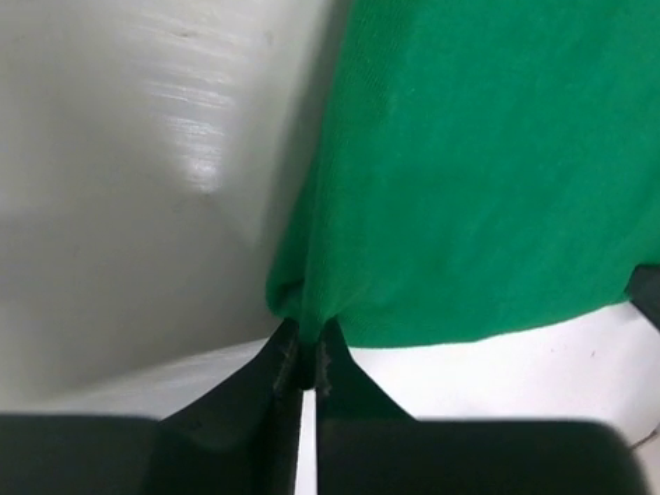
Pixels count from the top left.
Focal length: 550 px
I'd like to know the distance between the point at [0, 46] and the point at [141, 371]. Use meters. 0.08 meters.
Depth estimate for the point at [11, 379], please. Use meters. 0.11 meters.
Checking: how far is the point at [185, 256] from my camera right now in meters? 0.12 meters.
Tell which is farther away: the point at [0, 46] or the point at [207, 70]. The point at [207, 70].
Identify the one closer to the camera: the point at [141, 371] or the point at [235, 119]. The point at [235, 119].
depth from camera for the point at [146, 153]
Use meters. 0.10 meters.
